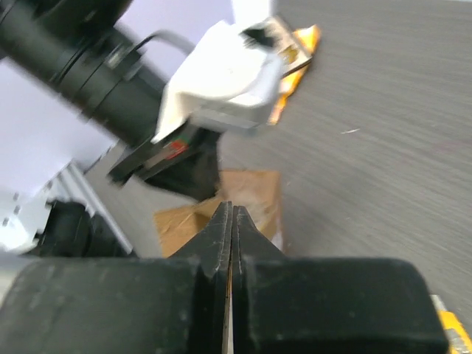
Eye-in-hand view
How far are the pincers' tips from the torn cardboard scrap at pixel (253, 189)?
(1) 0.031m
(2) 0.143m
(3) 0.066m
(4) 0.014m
2

